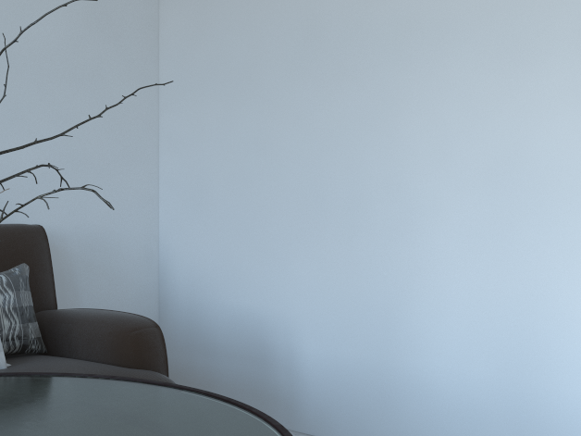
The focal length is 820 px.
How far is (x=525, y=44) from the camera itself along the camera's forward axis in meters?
2.67

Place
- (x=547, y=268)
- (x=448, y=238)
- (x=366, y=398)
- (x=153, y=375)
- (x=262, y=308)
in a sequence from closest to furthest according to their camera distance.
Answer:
(x=153, y=375) < (x=547, y=268) < (x=448, y=238) < (x=366, y=398) < (x=262, y=308)

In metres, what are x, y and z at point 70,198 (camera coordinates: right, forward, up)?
(-0.88, 3.25, 0.08)

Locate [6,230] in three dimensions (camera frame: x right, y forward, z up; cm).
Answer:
(-97, 277, -4)

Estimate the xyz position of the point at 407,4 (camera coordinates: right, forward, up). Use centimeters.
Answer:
(41, 291, 75)

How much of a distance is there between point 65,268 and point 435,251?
1.45 metres

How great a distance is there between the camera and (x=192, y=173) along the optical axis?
353cm

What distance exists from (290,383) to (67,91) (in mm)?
1456

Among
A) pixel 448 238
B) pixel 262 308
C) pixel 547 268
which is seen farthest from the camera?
pixel 262 308

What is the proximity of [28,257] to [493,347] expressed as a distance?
1608 millimetres

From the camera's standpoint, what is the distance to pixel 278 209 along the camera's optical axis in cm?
327

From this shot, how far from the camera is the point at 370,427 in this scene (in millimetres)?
3046

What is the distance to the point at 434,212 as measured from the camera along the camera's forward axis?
9.41 feet

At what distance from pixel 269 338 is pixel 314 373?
0.25m

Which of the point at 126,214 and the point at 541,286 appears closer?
the point at 541,286

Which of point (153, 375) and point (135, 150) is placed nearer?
point (153, 375)

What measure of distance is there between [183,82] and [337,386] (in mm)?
1444

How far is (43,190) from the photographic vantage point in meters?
3.15

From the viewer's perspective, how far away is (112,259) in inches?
135

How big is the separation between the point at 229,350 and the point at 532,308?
132 centimetres

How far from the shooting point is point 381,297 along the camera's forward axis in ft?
9.85

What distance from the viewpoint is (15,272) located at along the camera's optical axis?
260 cm

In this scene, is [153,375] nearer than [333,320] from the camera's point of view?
Yes
